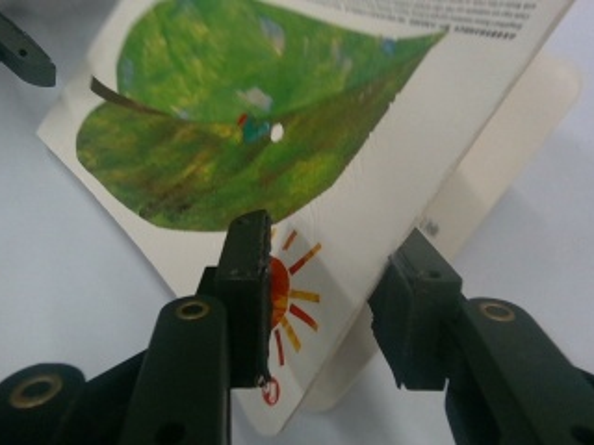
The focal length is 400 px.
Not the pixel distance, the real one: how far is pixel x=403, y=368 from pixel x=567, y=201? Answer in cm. 11.0 cm or so.
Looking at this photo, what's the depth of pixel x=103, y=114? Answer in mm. 182 mm from the camera.
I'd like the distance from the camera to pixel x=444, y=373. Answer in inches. Somewhere near 3.1 in.
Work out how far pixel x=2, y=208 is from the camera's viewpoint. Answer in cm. About 18.6 cm from the camera.
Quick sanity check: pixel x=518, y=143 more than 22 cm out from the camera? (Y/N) N
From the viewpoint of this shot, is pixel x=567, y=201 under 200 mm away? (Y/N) Y
